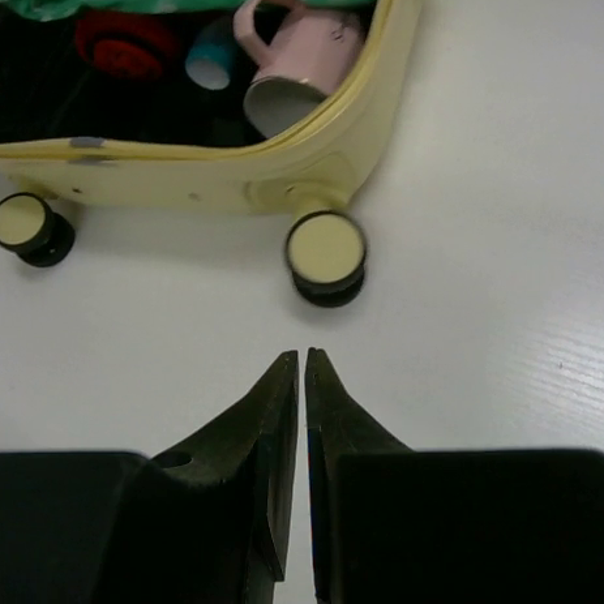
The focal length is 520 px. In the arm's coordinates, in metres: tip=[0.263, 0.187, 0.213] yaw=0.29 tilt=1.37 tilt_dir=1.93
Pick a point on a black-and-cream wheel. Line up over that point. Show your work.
Black-and-cream wheel: at (24, 226)
Going straight down, the gripper lands at: (415, 466)
Error right in the picture ≈ -0.299 m
Error up in the picture ≈ 0.201 m
Picture right, in the arm's axes = (cos(yaw), sin(yaw)) = (cos(0.29), sin(0.29)) = (0.958, 0.286)
Picture up, in the arm's axes = (-sin(yaw), cos(yaw)) = (-0.286, 0.958)
Move = error right × picture right + error up × picture up = -0.299 × (0.958, 0.286) + 0.201 × (-0.286, 0.958) = (-0.344, 0.107) m
Target = tip + move = (0.263, 0.187) + (-0.344, 0.107) = (-0.081, 0.294) m
Distance to move = √((-0.344)² + 0.107²) = 0.360 m
Already lined up (within 0.02 m)? 0.360 ≥ 0.02, so no
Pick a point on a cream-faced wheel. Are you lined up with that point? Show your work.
Cream-faced wheel: at (325, 255)
Going straight down, the gripper lands at: (415, 466)
Error right in the picture ≈ -0.036 m
Error up in the picture ≈ 0.123 m
Picture right, in the arm's axes = (cos(yaw), sin(yaw)) = (cos(0.29), sin(0.29)) = (0.958, 0.286)
Picture up, in the arm's axes = (-sin(yaw), cos(yaw)) = (-0.286, 0.958)
Move = error right × picture right + error up × picture up = -0.036 × (0.958, 0.286) + 0.123 × (-0.286, 0.958) = (-0.070, 0.108) m
Target = tip + move = (0.263, 0.187) + (-0.070, 0.108) = (0.193, 0.295) m
Distance to move = √((-0.070)² + 0.108²) = 0.129 m
Lined up (within 0.02 m)? 0.129 ≥ 0.02, so no
